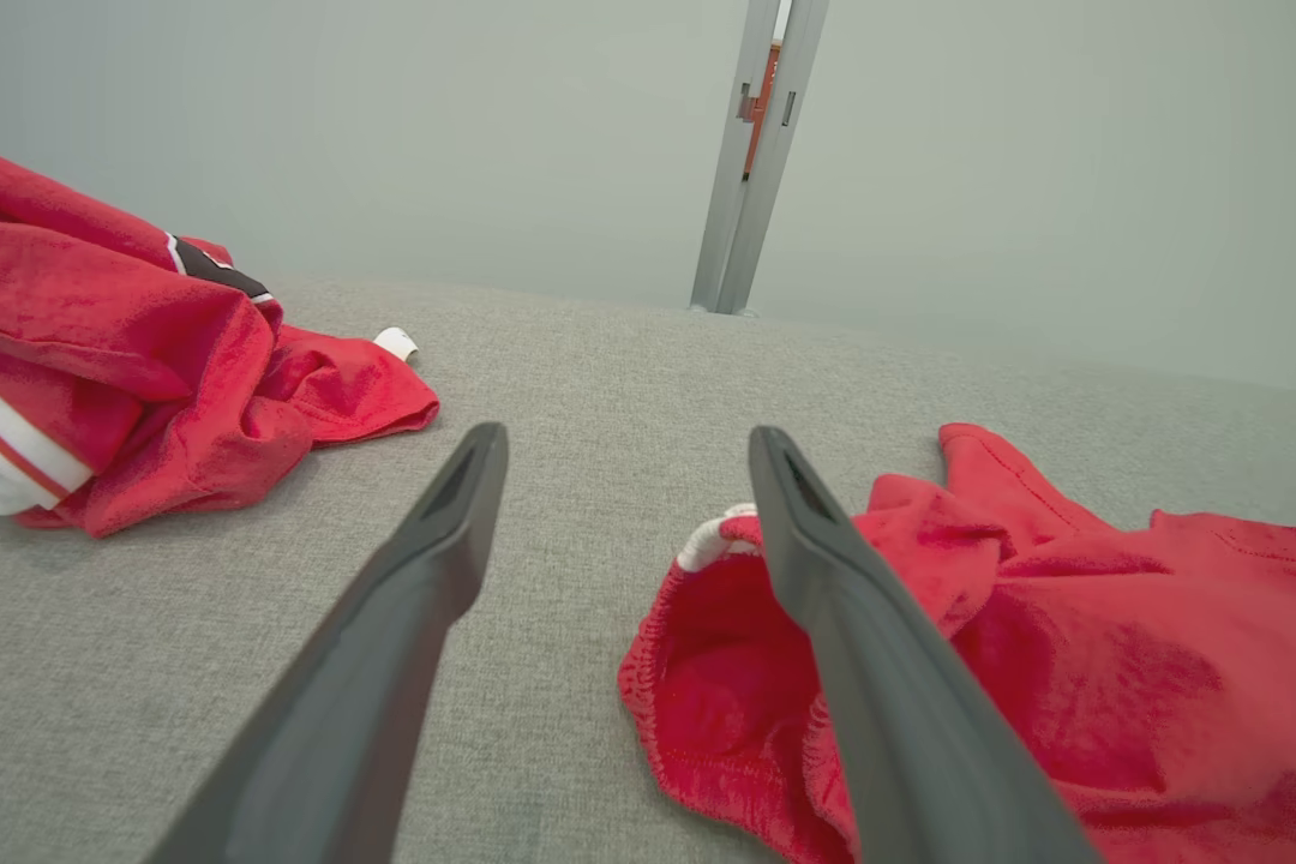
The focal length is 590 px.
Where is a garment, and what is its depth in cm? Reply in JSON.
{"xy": [78, 364], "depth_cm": 18.1}
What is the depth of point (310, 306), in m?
0.381
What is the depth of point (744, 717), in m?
0.175
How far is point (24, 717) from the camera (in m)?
0.161
